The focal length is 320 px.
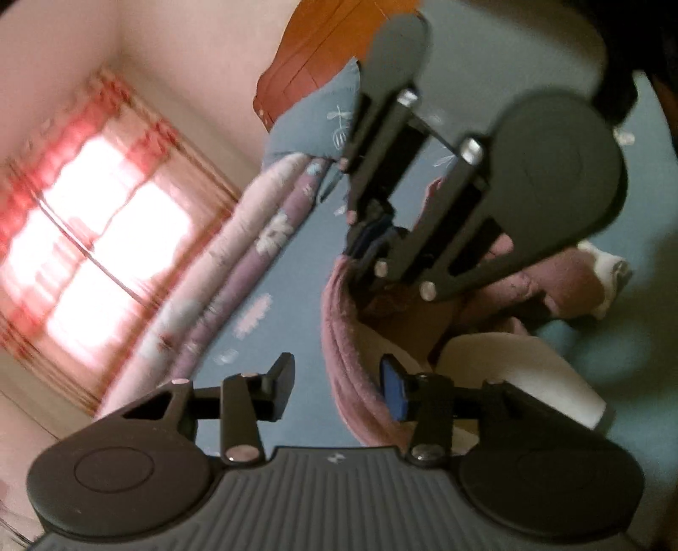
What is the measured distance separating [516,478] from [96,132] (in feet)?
9.517

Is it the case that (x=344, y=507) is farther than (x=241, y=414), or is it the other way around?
(x=241, y=414)

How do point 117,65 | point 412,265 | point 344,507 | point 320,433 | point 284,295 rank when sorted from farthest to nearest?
point 117,65 > point 284,295 > point 320,433 > point 412,265 > point 344,507

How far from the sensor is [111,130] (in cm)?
182.7

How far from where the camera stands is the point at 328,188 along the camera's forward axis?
42.50 inches

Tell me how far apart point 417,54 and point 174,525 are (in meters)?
0.140

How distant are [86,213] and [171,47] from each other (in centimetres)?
135.0

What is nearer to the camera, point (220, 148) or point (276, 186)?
point (276, 186)

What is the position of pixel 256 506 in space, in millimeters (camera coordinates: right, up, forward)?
(-14, -39, 44)

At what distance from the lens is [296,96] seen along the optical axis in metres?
1.285

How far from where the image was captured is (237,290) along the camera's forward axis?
96.4 centimetres

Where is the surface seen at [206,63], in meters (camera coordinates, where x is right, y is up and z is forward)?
(-0.820, 1.390, 1.493)

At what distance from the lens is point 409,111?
0.317ft

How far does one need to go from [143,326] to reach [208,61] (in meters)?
1.887

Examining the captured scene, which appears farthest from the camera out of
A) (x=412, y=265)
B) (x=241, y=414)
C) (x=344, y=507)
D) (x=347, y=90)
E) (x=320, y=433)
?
(x=347, y=90)

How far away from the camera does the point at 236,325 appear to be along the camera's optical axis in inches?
33.20

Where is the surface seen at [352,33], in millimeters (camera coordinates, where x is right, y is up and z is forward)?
(56, 895, 856)

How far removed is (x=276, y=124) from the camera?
1.221 metres

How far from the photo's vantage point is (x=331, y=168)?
110.6 centimetres

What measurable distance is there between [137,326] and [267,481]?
7.996 ft

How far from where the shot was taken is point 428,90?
0.087 metres

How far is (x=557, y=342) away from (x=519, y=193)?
199 mm

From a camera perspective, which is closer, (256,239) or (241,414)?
(241,414)
